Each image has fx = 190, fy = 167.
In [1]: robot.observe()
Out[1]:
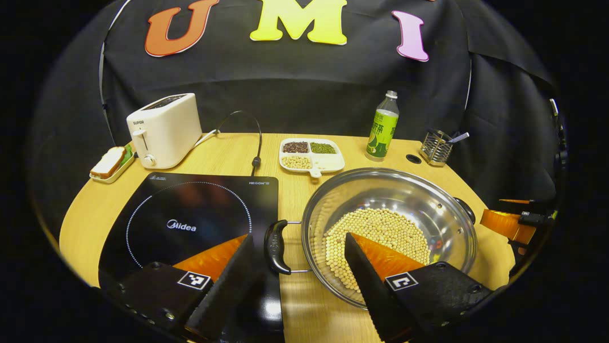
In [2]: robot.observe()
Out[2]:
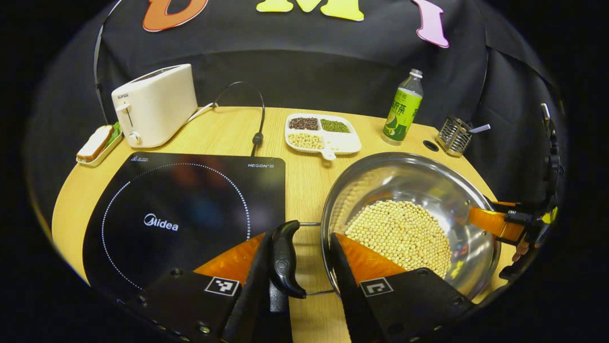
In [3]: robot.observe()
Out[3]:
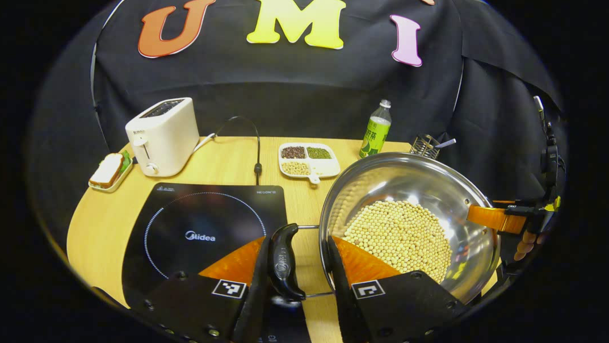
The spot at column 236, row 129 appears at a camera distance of six hundred eight millimetres.
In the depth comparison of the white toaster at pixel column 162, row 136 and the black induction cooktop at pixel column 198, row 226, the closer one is the black induction cooktop.
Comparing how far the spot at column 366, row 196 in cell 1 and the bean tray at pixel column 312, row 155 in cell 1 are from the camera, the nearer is the spot at column 366, row 196 in cell 1.
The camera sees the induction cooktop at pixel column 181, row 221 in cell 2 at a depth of one hundred forty-four millimetres.
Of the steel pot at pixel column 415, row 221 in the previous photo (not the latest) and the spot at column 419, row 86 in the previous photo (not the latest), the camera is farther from the spot at column 419, row 86 in the previous photo (not the latest).
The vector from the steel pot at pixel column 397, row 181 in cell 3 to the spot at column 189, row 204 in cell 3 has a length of three hundred thirty-four millimetres.
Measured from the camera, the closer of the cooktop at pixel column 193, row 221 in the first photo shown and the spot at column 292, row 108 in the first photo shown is the cooktop at pixel column 193, row 221 in the first photo shown.
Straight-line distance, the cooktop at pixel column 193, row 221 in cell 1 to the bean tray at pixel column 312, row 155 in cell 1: two hundred ninety-four millimetres.
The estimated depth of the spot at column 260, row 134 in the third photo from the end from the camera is five hundred millimetres.
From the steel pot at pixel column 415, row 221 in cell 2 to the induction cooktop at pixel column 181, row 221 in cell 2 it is two hundred eighty-eight millimetres.
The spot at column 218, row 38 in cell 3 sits three hundred ninety-one millimetres from the camera.
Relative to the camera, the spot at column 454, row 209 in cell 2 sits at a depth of two hundred nine millimetres.
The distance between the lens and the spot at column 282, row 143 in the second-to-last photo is three hundred thirty millimetres.
